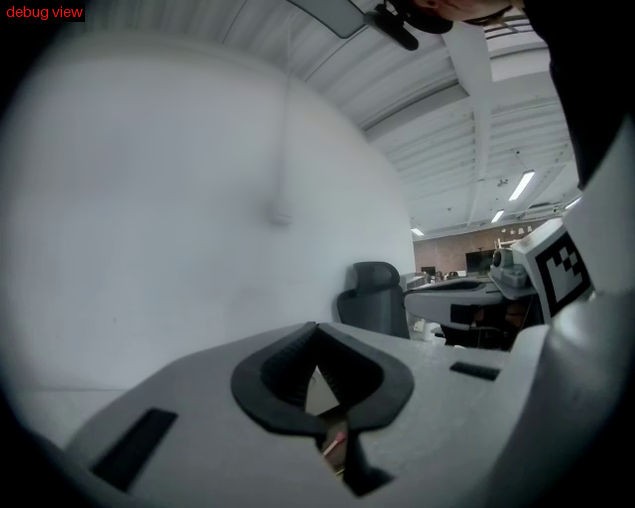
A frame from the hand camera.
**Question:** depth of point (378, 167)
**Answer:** 1466 mm.

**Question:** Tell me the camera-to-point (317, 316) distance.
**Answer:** 628 mm.

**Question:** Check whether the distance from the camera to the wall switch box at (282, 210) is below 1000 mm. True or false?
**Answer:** True.

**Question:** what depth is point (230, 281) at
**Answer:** 416 mm.

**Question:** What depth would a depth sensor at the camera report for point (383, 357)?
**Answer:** 60 mm.

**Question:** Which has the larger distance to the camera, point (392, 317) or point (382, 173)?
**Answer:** Point (382, 173).

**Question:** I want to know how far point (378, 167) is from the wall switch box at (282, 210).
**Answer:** 1469 mm.

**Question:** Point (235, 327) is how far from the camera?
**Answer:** 401 mm.

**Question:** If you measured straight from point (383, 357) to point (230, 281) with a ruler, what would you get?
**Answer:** 469 mm.

